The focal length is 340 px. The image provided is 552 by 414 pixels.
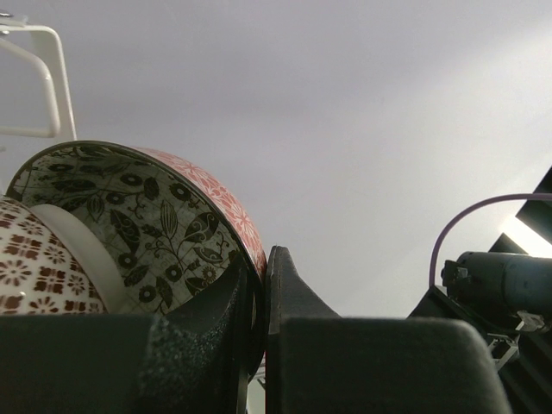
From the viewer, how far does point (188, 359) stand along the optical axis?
47mm

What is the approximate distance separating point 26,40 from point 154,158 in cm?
32.0

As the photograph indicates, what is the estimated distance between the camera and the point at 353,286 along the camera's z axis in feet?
2.238

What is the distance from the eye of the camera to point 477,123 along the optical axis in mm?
516

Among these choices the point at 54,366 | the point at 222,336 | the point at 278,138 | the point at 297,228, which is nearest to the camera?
the point at 54,366

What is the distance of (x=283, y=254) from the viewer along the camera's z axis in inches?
5.16

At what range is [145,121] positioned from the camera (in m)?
0.401

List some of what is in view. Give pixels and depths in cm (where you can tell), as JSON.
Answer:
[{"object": "brown-and-white bowl", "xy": [25, 268]}, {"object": "red bowl", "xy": [147, 215], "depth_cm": 17.0}]

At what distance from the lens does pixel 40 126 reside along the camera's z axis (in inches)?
14.62

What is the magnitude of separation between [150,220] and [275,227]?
0.379m

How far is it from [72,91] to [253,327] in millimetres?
363

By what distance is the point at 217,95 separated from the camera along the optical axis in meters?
0.406

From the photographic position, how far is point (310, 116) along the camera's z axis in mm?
448

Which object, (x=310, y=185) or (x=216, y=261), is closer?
(x=216, y=261)

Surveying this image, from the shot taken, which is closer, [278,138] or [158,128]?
[158,128]

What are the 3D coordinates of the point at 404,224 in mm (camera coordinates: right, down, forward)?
(225, 24, 609)

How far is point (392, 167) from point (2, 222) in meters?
0.501

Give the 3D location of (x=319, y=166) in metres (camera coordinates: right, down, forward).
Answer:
(0.059, -0.067, 0.496)
